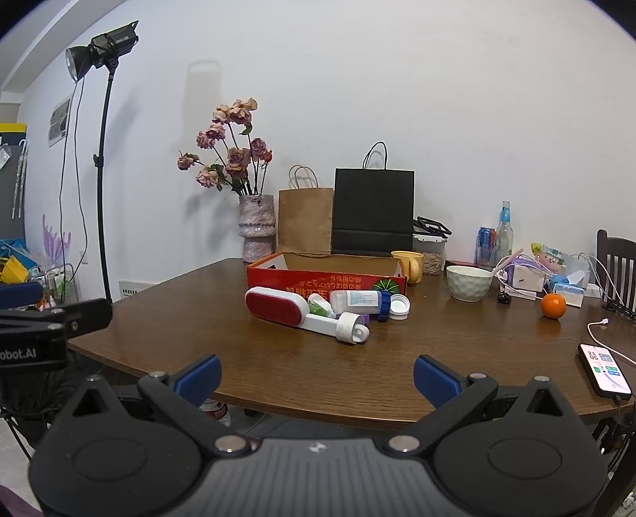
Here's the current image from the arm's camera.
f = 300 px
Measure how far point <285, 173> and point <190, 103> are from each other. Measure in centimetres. Just about 59.2 centimetres.
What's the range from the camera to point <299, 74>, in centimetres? 91.8 centimetres.
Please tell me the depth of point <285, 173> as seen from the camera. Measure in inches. Depth: 40.8 inches.
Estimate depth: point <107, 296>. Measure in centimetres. 97.6 centimetres.
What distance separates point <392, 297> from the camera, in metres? It's 0.544 metres away.
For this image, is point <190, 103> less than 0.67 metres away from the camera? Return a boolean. False
